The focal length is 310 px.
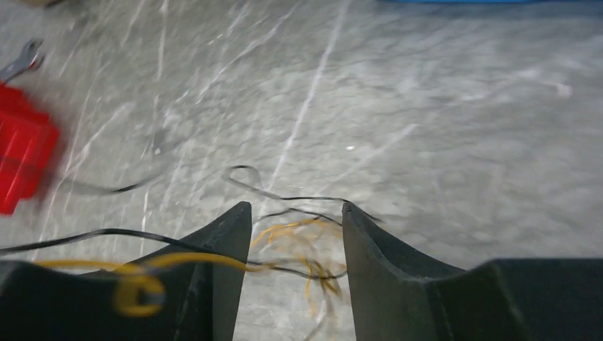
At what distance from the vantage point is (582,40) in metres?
0.175

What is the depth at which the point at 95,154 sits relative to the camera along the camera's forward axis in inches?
13.93

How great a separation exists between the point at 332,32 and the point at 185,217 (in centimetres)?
20.6

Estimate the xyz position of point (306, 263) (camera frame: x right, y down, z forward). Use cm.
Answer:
(-0.1, 7.0, 22.9)

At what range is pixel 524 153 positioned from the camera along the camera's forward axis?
0.591ft

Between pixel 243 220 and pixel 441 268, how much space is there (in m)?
0.079

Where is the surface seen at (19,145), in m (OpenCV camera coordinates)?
(-0.329, -0.026, 0.349)

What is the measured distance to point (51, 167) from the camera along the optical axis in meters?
0.390

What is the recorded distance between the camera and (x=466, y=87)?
198mm

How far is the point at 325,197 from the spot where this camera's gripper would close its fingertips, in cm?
8.2

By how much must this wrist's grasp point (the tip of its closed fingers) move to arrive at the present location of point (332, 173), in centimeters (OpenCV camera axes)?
(2.4, -1.5, 8.0)

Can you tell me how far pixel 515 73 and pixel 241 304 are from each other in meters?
0.254

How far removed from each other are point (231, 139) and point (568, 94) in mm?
238

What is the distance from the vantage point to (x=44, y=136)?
0.360 m

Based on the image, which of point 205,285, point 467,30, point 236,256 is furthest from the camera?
point 467,30

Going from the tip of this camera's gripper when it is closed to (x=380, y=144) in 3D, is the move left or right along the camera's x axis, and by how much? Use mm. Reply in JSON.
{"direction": "right", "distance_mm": 57}

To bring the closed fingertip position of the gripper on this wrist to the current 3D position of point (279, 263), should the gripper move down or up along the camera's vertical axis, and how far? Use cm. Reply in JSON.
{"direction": "down", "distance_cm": 5.5}

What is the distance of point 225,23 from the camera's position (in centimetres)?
29.4

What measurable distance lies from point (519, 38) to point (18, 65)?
2.027 feet

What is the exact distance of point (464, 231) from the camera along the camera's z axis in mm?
188

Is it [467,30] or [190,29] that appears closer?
[467,30]

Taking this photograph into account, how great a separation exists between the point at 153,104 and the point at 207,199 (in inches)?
5.05

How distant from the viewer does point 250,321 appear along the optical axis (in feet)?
0.796

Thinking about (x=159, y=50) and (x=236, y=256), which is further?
(x=159, y=50)

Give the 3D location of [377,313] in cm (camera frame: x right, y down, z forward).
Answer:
(1.6, 3.3, 7.1)

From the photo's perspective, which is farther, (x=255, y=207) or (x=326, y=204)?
(x=255, y=207)

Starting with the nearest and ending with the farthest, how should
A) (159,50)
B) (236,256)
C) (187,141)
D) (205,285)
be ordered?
(205,285) → (236,256) → (187,141) → (159,50)
